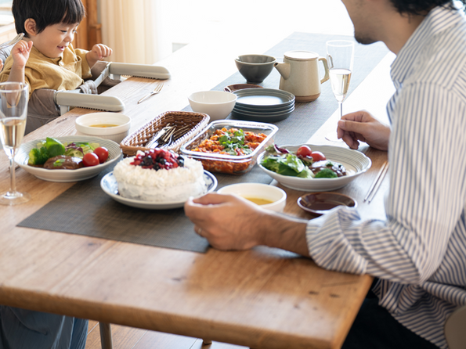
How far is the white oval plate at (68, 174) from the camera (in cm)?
135.3
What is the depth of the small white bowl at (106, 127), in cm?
158.7
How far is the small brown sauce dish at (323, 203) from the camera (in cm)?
122.0
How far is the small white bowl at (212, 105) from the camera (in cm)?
170.2
